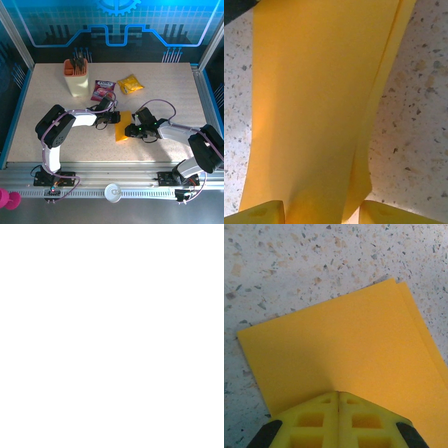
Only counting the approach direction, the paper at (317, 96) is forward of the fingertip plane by 4 centimeters.
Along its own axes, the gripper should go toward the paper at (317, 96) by 0 centimeters left and 3 centimeters up.
